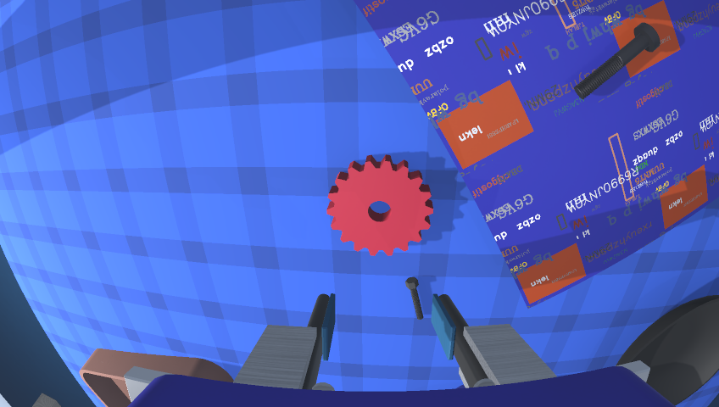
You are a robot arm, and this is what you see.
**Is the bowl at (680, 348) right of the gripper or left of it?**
right

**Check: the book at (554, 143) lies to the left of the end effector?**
No

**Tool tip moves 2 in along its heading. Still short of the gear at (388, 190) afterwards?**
No

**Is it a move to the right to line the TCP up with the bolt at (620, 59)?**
Yes

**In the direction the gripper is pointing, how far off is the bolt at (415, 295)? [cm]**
The bolt at (415, 295): 5.2 cm.

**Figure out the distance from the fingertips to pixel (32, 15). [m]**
Close to 0.278 m.

